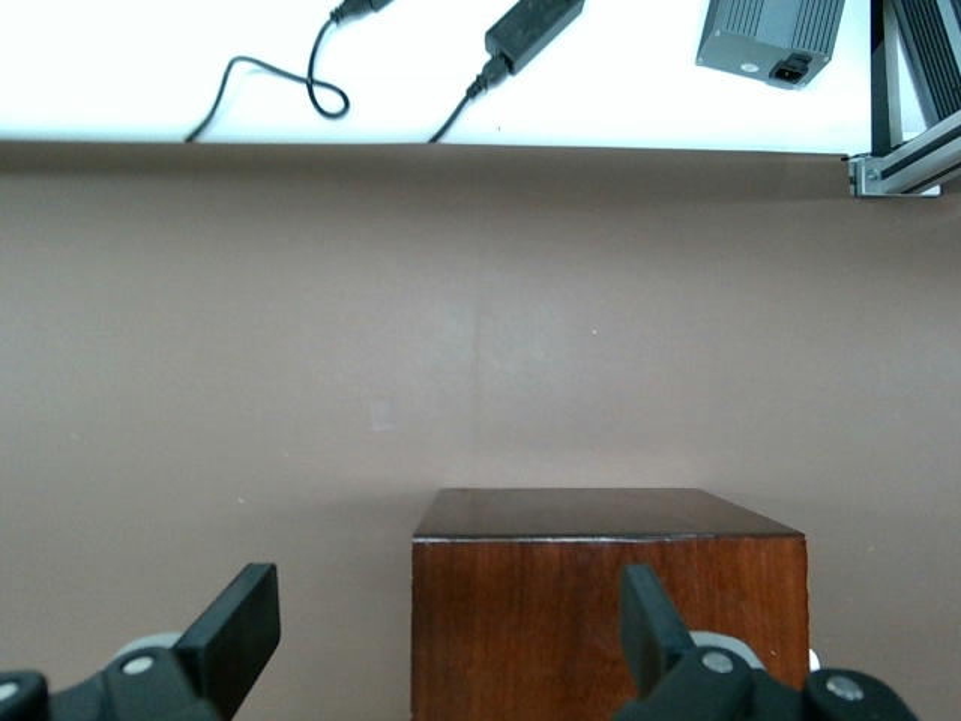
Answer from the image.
Operator: What lateral and vertical jog brings the TCP onto the line toward the block near 515,624? Write numbers in words.
Robot: right: three centimetres and down: twelve centimetres
Operator: How far away along the pointing direction is the block near 515,624 from the gripper fingertips? Write numbers in words.
Robot: twenty centimetres
